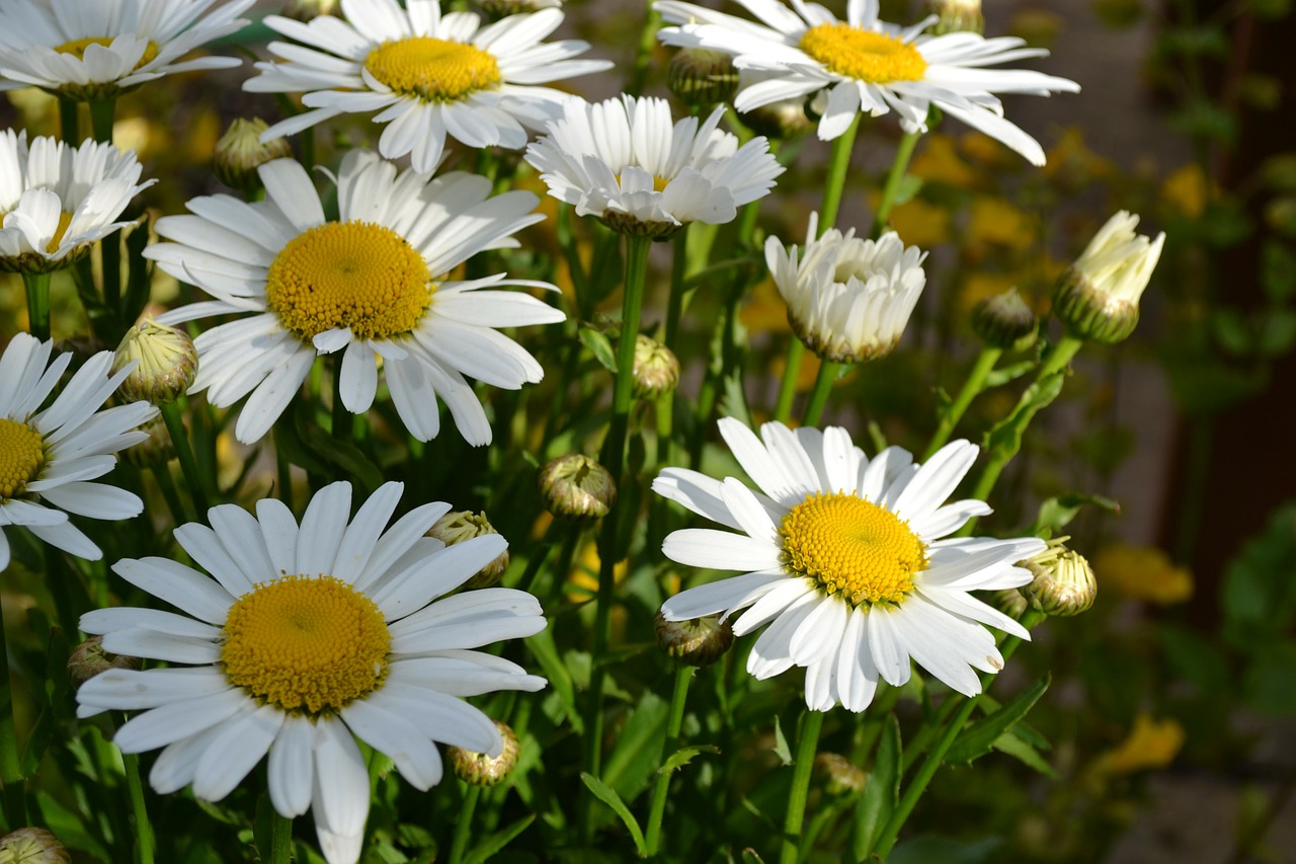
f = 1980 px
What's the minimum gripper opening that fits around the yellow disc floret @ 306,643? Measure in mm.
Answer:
24 millimeters
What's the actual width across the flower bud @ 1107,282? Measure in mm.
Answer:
13 millimeters
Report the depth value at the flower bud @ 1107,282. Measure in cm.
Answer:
35.8 centimeters
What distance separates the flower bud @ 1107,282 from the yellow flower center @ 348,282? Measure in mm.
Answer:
136 millimeters
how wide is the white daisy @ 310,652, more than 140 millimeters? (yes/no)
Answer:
No
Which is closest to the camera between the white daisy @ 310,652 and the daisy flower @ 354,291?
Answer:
The white daisy
